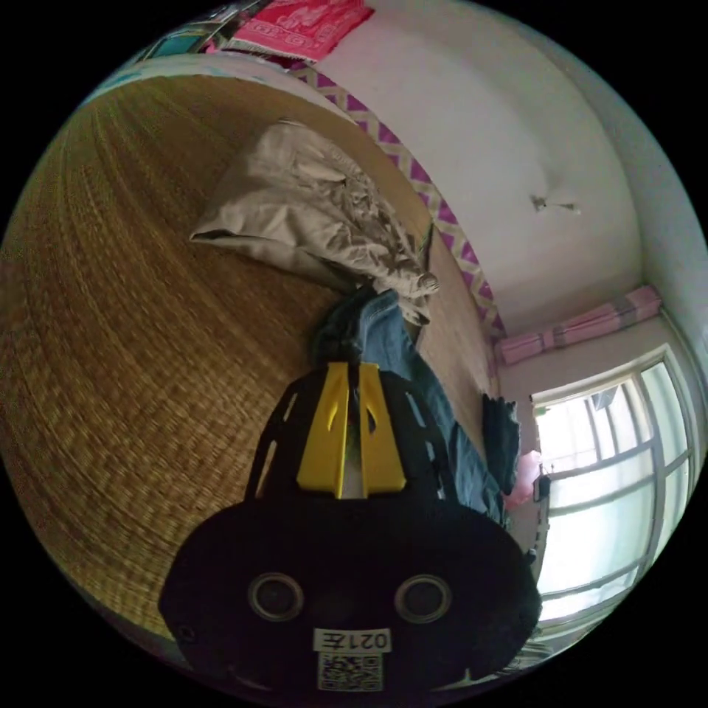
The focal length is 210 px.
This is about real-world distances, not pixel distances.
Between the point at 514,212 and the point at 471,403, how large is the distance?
5.085 ft

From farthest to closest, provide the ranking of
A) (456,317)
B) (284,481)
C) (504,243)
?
(504,243) → (456,317) → (284,481)

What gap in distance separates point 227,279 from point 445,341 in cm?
53.7

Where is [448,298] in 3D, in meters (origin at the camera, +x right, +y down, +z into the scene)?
(0.368, -0.250, 0.779)

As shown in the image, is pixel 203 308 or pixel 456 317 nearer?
pixel 203 308

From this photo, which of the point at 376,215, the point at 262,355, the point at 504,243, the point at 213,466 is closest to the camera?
the point at 213,466

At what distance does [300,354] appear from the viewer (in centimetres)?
18.6

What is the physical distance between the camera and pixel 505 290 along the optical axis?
152.6 centimetres

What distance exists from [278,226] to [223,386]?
13.9 cm

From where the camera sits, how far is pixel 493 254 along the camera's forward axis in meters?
1.366

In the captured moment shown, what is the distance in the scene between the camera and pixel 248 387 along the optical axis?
0.467 ft

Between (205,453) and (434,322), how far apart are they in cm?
52.4

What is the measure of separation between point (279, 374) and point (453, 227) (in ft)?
5.781

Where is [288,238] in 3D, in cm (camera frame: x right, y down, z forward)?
(-6.4, -11.2, 16.8)

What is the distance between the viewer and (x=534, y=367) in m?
1.450

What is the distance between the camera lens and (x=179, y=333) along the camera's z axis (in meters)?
0.111

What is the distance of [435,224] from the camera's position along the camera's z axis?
1356 millimetres

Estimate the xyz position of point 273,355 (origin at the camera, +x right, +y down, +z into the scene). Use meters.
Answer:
(-0.070, -0.004, 0.165)

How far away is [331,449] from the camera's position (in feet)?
0.236

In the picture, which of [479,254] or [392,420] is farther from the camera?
[479,254]

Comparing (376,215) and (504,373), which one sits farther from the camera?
(504,373)

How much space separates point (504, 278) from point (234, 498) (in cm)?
206.4

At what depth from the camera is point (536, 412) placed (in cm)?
128.0
